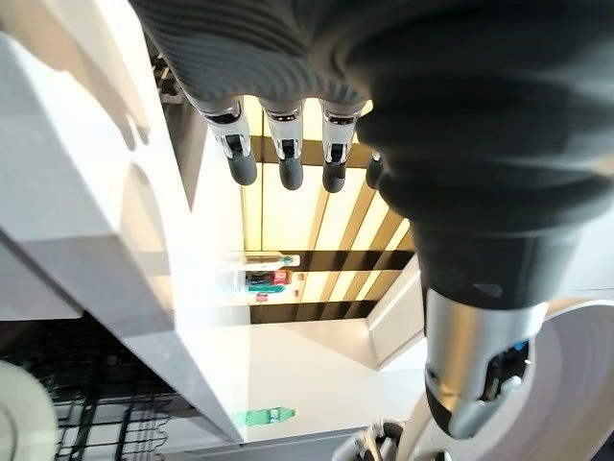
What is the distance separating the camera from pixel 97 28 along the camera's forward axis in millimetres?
97

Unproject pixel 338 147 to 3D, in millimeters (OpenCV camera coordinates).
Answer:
(13, -55, 164)

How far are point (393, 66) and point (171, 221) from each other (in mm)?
161

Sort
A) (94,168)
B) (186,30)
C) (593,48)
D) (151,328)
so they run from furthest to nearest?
(151,328) > (94,168) > (186,30) > (593,48)

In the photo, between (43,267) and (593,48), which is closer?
(593,48)

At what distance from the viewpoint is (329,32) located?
55 millimetres

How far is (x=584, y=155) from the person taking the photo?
0.049 m

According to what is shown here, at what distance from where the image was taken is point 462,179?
5.6 centimetres

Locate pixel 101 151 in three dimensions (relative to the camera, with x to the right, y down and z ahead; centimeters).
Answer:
(-7.1, -3.2, 10.1)

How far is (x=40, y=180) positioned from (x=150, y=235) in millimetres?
58

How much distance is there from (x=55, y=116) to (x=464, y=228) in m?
0.103

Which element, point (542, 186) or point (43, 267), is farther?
point (43, 267)

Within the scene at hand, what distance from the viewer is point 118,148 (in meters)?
0.114

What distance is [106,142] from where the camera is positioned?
0.105 meters

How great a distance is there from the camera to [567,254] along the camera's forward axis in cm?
6.2

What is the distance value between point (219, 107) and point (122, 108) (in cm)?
4.4

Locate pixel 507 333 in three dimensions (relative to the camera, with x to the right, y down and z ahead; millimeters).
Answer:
(47, 21, 74)

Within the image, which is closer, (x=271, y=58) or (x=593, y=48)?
(x=593, y=48)

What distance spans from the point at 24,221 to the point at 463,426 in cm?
16.3

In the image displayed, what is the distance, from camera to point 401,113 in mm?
56

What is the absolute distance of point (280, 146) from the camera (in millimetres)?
162

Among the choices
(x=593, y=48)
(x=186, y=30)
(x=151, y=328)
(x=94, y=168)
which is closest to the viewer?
(x=593, y=48)
